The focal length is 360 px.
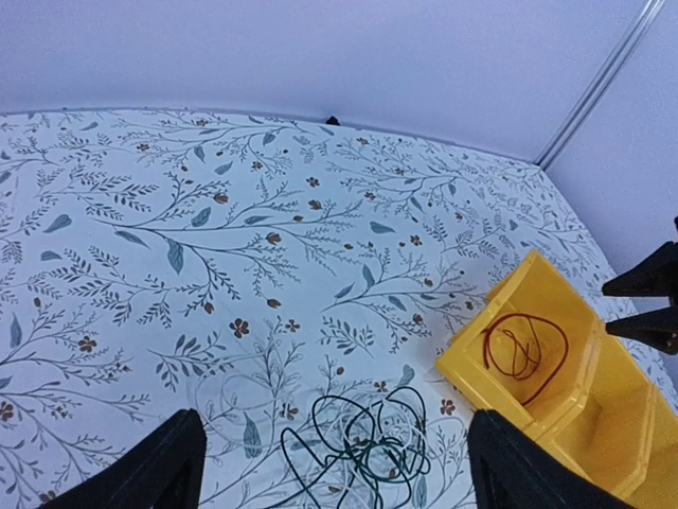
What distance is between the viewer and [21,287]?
0.230 meters

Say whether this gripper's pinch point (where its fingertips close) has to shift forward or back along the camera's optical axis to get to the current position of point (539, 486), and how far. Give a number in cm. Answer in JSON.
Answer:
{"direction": "back", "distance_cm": 3.9}

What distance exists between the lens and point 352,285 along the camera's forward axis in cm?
35.2

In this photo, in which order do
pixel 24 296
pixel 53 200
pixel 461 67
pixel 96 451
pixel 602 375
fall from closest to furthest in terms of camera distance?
pixel 96 451
pixel 24 296
pixel 53 200
pixel 602 375
pixel 461 67

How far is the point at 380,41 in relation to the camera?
476 millimetres

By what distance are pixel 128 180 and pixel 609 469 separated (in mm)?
586

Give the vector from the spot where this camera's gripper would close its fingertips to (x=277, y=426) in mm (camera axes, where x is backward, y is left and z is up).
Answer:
(-151, 44, -80)

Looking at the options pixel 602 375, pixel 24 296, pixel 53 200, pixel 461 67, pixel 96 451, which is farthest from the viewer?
pixel 461 67

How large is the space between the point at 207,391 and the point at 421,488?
0.610ft

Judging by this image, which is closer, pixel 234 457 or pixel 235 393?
pixel 234 457

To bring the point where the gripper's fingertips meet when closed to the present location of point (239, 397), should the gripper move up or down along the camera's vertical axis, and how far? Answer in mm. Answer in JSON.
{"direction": "down", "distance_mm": 59}

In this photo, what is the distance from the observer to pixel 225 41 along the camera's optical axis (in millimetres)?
417

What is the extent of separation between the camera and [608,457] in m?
0.260

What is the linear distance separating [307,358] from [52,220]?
0.282 meters

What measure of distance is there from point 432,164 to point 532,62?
308 millimetres

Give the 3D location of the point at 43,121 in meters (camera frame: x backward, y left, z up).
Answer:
(-0.350, 0.386, 0.169)

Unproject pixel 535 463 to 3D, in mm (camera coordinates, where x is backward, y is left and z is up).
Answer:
(-61, -44, -47)

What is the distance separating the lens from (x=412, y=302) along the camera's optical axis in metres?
0.363

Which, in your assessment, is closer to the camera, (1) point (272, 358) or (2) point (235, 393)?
(2) point (235, 393)

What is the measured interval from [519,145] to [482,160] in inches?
7.19

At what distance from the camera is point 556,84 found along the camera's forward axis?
608 mm

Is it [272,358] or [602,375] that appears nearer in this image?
[272,358]

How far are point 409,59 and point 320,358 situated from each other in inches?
18.36

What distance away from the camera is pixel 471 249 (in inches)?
17.81

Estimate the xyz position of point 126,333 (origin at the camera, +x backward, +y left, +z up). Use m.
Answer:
(-0.248, 0.165, -0.066)

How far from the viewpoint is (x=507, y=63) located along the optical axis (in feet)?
1.794

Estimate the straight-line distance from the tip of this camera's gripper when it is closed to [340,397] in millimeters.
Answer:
195
